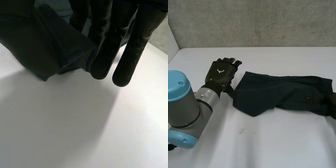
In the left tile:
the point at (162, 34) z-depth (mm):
585
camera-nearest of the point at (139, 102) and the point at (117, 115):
point at (117, 115)
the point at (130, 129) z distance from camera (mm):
168
